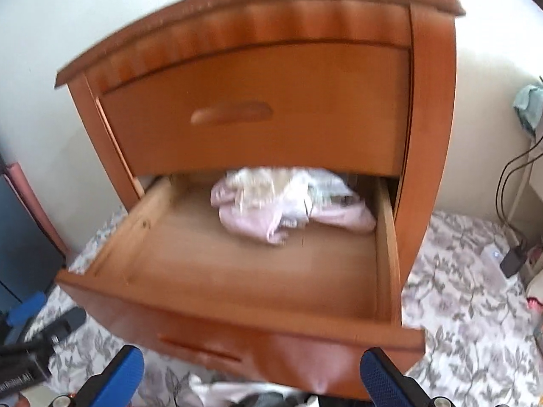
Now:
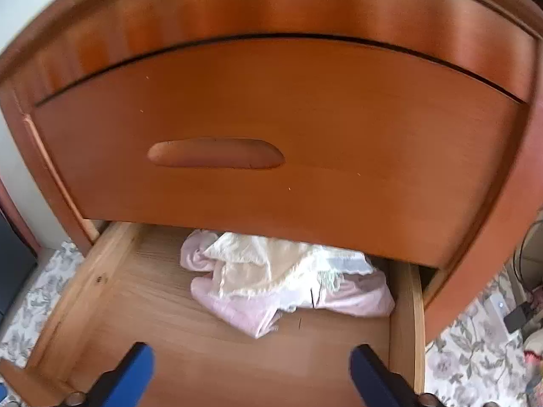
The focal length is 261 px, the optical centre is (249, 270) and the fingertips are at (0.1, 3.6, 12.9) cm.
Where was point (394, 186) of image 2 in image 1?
[342, 118]
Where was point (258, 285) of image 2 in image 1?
[266, 197]
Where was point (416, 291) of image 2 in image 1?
[385, 201]
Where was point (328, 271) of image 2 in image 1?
[316, 189]
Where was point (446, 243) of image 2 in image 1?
[392, 154]
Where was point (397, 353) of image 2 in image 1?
[381, 257]
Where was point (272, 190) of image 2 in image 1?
[269, 132]
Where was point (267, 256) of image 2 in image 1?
[271, 178]
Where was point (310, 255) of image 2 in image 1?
[300, 174]
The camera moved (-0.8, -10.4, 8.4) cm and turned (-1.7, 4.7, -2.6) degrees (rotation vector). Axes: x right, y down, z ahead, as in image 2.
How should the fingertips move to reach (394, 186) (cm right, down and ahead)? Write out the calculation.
Same point in image 1: (342, 118)
Lens distortion: too large to triangulate
Depth by eye ≈ 13.6 cm
Right of the camera ≈ 8.9 cm
Down from the camera ≈ -5.2 cm
Offset = (right, down, depth) − fingertips = (8.9, -5.2, 13.6) − (0.1, 3.6, 12.9) = (8.8, -8.8, 0.7) cm
Between the fingers? no
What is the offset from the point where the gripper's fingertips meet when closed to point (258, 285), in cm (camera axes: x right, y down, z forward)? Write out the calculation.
Same point in image 1: (266, 197)
Lens distortion: small
Without the rotation = (266, 197) rotated by (1.7, -4.7, 2.6) degrees = (248, 189)
Parallax in y = 189 − 285 = -96 px
Pixels from centre = 189 − 270 = -81 px
Depth = (focal length × move down − pixels from centre × move ahead) ÷ parallax = (261 × (-10.4) − (-81) × 8.4) ÷ (-96) = (-2714.4 − (-680.4)) ÷ (-96) = -2034 ÷ (-96) = 21.2 cm
Right of the camera = (x − centre x) × depth ÷ focal length = (258 − 249) × 21.2 ÷ 261 = 0.7 cm
Down from the camera = (y − centre y) × depth ÷ focal length = (285 − 270) × 21.2 ÷ 261 = 1.2 cm
Offset = (right, down, depth) − fingertips = (0.7, 1.2, 21.2) − (0.1, 3.6, 12.9) = (0.6, -2.4, 8.3) cm
Between the fingers? no
